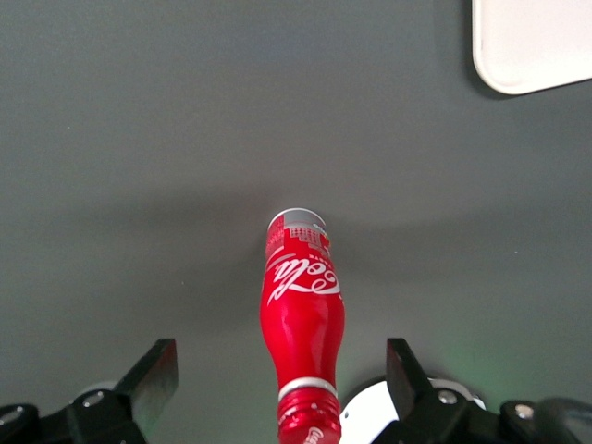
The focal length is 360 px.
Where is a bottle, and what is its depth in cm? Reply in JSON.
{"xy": [302, 305], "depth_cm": 18.6}
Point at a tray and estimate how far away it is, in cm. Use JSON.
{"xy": [533, 41], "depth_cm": 24.8}
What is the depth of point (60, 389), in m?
0.37
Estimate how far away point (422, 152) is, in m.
0.28
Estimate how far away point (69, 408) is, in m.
0.10
